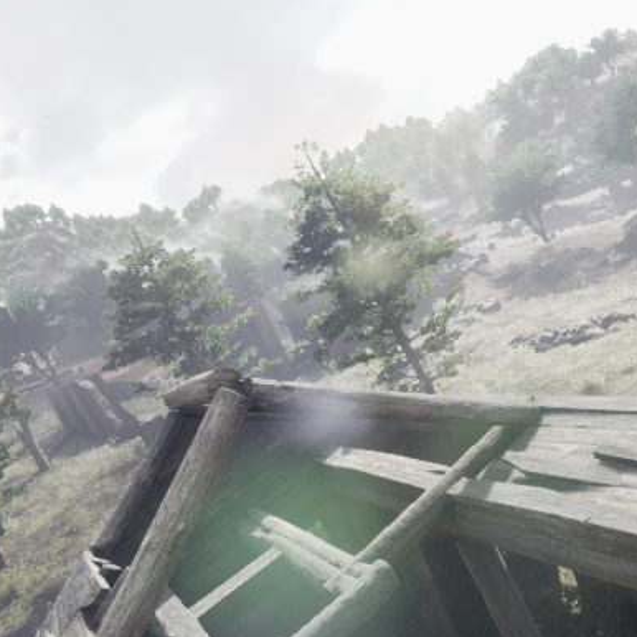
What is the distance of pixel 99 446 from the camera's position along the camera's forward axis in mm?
35667

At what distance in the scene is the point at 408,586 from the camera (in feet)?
33.8

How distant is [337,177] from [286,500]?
10943 mm

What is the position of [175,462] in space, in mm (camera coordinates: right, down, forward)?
(-2770, 2861, 10549)

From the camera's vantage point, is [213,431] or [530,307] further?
[530,307]

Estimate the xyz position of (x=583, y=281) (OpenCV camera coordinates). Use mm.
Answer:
(19117, -2607, 36796)

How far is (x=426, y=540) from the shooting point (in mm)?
13180

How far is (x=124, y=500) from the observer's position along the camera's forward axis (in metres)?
9.93

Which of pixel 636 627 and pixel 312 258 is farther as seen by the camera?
pixel 312 258

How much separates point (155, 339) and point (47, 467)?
14493 mm

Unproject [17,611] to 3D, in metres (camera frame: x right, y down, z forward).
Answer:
(-10.18, 10.02, 18.55)

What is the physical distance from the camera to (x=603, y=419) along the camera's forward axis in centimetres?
767

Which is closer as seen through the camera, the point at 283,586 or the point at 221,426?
the point at 221,426

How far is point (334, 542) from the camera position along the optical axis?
12030 mm

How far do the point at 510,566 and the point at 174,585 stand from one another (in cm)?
734

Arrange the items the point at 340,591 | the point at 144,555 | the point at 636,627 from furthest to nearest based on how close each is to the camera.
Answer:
the point at 636,627
the point at 340,591
the point at 144,555

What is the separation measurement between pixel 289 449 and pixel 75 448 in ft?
99.9

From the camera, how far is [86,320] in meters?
66.6

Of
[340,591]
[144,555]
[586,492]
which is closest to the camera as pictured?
[144,555]

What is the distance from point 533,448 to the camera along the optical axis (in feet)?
25.9

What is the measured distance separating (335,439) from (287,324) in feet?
108

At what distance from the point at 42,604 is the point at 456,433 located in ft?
47.8

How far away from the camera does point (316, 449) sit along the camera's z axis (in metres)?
11.9
